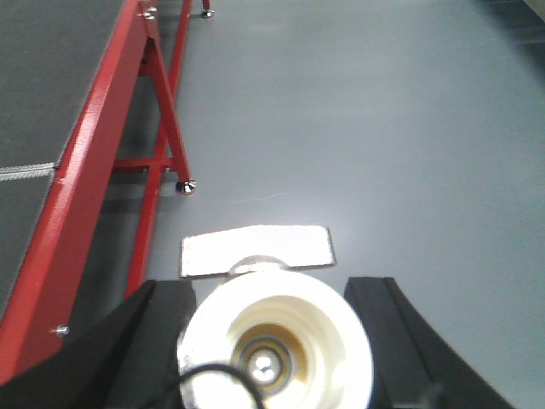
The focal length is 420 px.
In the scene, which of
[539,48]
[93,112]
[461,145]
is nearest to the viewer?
[93,112]

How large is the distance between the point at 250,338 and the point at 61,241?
498mm

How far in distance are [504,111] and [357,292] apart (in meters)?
2.030

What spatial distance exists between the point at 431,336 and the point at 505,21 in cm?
272.0

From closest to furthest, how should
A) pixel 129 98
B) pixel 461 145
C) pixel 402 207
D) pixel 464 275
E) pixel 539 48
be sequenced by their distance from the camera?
1. pixel 129 98
2. pixel 464 275
3. pixel 402 207
4. pixel 461 145
5. pixel 539 48

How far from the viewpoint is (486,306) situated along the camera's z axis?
4.202 feet

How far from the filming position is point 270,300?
0.173m

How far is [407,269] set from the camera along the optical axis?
4.460 ft

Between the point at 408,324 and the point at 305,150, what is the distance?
1.608 meters

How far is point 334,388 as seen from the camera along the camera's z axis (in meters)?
0.110

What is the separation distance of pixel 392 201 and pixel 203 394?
150.8cm

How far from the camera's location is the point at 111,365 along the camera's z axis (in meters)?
0.094

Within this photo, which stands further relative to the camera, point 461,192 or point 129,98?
point 461,192

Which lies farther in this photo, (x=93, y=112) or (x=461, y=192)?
(x=461, y=192)

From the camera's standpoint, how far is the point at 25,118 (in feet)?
2.339

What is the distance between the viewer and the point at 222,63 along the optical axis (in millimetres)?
2081

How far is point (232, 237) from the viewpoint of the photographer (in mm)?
285

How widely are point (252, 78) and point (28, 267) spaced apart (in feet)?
5.266

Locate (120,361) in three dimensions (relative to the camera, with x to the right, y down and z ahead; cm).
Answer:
(-3.3, 4.1, 9.9)

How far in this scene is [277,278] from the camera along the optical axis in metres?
0.186

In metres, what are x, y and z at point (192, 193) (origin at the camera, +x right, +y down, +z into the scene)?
(-0.260, 0.032, 1.560)

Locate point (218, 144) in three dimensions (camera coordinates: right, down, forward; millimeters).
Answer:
(-178, -168, 1725)

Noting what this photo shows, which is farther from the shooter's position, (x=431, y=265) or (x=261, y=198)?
(x=261, y=198)
